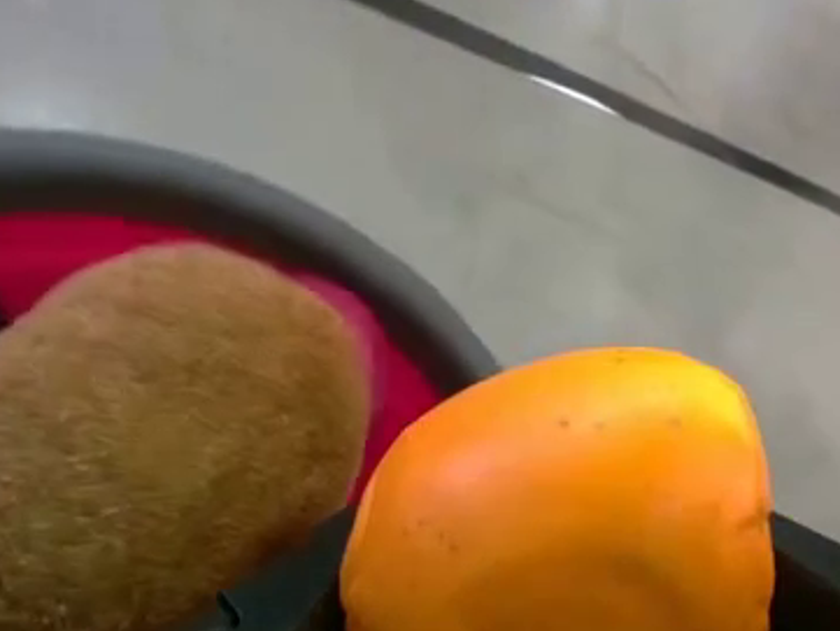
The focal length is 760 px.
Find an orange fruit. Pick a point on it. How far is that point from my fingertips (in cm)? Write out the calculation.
Where the fingertips would meet: pixel (566, 535), depth ≈ 10.9 cm
Orange fruit: pixel (559, 601), depth ≈ 7.4 cm
Forward = object depth − fingertip depth = 7.4 − 10.9 = -3.5 cm
Right of the fingertips ≈ -0.4 cm
Down from the fingertips ≈ 0.1 cm
Straight-line distance = √(forward² + right² + down²) = √((-3.5)² + (-0.4)² + 0.1²) = 3.5 cm
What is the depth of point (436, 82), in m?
1.605
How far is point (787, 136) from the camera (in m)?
2.225
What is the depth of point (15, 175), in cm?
14.1
